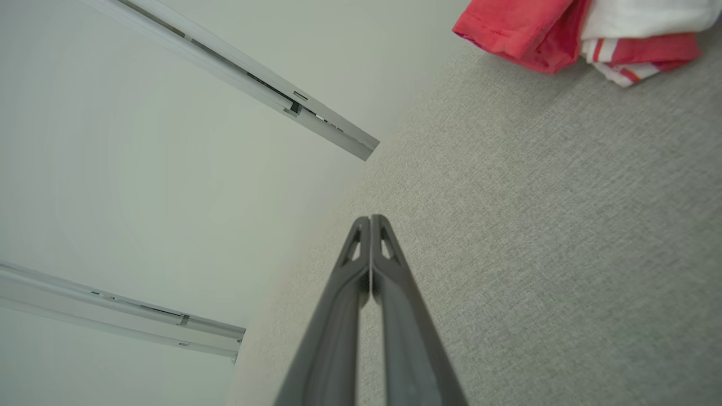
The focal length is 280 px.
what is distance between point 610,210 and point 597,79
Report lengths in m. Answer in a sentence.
As the crow flies, point 610,210 to point 597,79 is 0.087 m.
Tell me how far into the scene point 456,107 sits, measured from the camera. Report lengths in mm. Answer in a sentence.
The estimated depth of point 456,107 from the camera is 278 mm.
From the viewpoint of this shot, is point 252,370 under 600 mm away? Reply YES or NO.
YES
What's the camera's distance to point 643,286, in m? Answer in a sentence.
The estimated depth of point 643,286 from the camera is 0.111 m.
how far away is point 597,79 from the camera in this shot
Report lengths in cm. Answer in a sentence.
From where the picture was taken, point 597,79 is about 16.3 cm away.
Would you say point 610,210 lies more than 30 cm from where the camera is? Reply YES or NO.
NO
